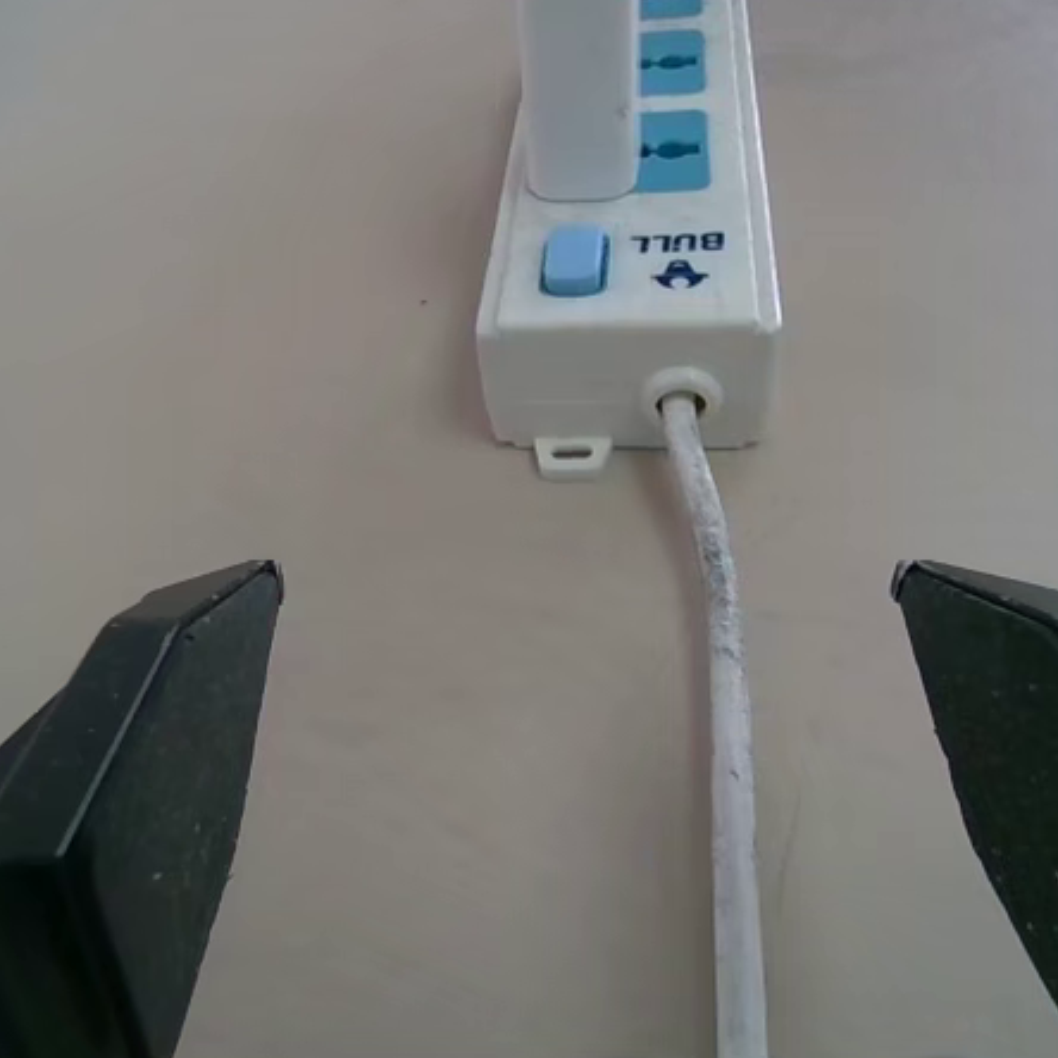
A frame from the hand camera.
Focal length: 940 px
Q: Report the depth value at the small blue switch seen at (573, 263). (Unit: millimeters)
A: About 185 mm
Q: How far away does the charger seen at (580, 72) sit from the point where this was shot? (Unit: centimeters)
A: About 18.1 cm
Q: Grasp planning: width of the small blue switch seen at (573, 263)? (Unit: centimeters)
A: About 1.3 cm
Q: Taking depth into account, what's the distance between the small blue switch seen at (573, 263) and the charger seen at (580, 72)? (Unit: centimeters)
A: About 3.7 cm
